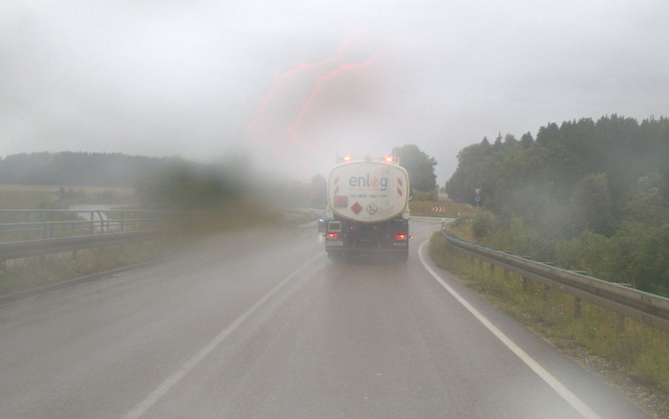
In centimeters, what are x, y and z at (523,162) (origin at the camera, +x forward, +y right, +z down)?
(4755, 1086, -261)

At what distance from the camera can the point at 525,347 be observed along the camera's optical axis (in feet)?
31.3

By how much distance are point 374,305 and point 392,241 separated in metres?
1.80

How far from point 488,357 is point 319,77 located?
52.7 feet

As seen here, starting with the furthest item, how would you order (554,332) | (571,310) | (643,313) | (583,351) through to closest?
(571,310)
(554,332)
(583,351)
(643,313)

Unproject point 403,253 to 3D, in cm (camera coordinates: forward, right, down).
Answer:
(2393, 197, 120)

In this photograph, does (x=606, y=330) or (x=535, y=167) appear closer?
(x=606, y=330)

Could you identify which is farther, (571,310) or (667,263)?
(667,263)

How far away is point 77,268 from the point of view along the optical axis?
18.2 m

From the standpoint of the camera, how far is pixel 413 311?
23733mm

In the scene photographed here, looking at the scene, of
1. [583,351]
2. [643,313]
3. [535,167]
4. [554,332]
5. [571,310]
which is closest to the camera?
[643,313]

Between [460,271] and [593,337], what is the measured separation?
11.3m

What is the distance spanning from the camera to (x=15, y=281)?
48.7 feet

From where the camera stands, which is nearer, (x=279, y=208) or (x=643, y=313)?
(x=643, y=313)

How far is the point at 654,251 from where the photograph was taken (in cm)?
1533

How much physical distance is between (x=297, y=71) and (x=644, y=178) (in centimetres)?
1102

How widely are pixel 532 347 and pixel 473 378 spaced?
2113mm

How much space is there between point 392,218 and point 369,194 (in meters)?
0.95

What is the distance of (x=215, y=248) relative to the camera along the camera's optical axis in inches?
1297

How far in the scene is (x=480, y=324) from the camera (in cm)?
1132

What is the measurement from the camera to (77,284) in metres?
17.0

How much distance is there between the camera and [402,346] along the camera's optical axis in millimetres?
23580

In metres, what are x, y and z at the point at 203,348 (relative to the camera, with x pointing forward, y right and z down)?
(9.28, -1.43, 1.45)
